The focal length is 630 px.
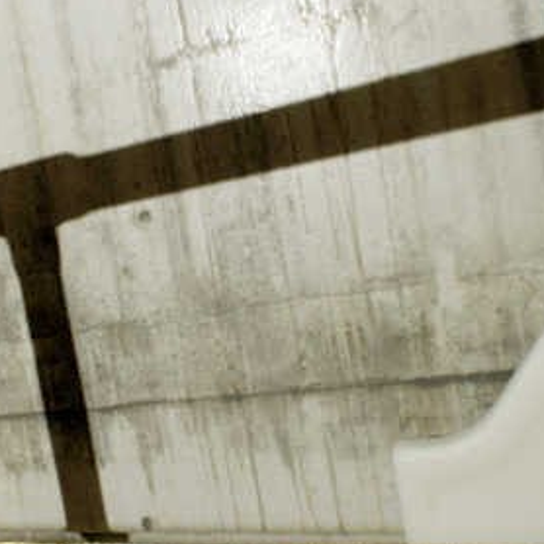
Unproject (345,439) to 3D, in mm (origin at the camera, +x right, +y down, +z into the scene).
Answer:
(225, 526, 1933)

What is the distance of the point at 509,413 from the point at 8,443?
1.81 m

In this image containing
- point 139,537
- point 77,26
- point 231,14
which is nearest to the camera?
point 231,14

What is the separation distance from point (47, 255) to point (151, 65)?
757 millimetres

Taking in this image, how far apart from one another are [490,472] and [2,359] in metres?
1.75

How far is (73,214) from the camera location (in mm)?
2179

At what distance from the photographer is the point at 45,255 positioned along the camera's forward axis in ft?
7.32

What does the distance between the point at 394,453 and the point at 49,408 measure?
1279 mm

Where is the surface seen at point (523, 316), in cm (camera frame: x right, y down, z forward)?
(69, 13, 175)

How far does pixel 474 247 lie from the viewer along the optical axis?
1.78 meters

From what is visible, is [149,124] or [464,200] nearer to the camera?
[464,200]

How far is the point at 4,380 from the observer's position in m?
2.33

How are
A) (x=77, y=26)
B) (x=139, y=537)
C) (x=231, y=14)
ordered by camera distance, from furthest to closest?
1. (x=139, y=537)
2. (x=77, y=26)
3. (x=231, y=14)

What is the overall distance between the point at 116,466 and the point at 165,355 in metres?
0.48

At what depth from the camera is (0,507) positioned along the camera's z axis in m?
2.39

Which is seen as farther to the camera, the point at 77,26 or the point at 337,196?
the point at 77,26

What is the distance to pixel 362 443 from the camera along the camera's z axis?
75.4 inches

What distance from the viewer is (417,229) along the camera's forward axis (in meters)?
1.82

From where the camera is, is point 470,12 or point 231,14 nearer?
point 470,12

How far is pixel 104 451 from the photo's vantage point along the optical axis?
7.27ft

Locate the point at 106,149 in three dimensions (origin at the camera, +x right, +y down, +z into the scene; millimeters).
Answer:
(-562, -406, 2118)

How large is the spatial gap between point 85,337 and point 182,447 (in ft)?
1.72

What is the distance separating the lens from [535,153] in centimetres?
172
